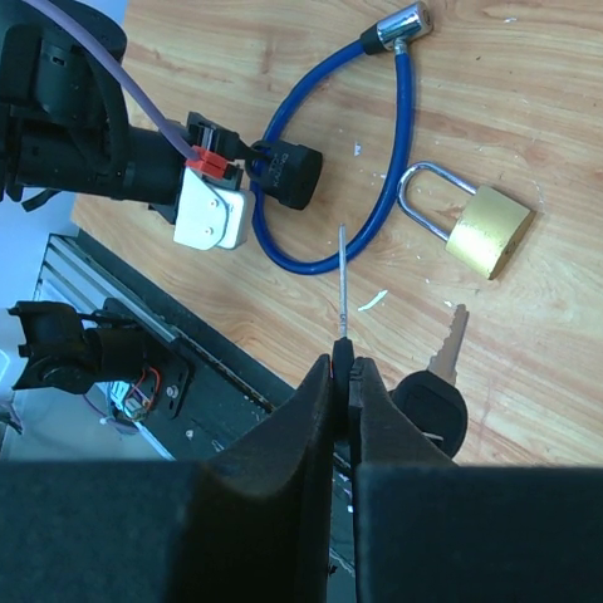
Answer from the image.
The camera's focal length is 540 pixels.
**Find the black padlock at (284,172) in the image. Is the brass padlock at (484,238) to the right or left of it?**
Right

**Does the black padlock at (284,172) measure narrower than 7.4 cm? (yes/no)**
Yes

